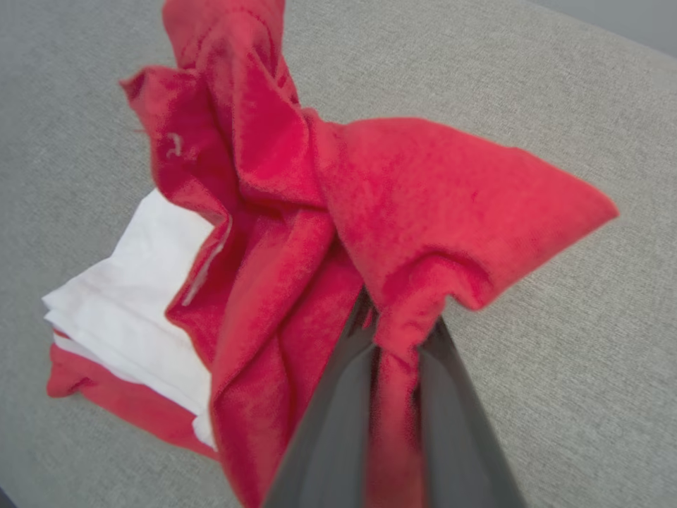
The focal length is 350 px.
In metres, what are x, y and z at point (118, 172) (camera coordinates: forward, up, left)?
(0.234, 0.052, 0.139)

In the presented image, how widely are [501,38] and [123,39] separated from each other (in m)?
0.290

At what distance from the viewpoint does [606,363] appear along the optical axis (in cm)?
15.2

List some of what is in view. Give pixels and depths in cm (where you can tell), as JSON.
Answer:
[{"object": "grey woven cushion", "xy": [671, 282], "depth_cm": 16.1}, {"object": "garment", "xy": [381, 190]}, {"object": "smooth white sleeve", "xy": [135, 282], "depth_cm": 17.6}]

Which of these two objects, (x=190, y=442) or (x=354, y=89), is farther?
(x=354, y=89)

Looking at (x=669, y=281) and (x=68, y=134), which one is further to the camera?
(x=68, y=134)

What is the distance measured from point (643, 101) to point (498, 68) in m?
0.102

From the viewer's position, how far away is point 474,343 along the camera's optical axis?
6.47 inches

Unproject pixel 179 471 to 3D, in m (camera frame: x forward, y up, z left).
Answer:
(0.175, -0.106, 0.077)

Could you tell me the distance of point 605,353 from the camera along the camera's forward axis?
154 millimetres

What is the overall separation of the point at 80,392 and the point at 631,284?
0.299 m

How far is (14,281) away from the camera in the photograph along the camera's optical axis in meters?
0.227

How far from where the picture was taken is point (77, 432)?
19.3cm

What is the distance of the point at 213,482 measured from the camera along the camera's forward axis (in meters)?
0.170

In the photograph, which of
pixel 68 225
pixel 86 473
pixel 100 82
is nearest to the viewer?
pixel 86 473

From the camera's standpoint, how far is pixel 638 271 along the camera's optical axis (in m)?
0.165

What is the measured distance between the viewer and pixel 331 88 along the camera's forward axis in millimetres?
235

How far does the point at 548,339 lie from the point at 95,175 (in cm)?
28.5
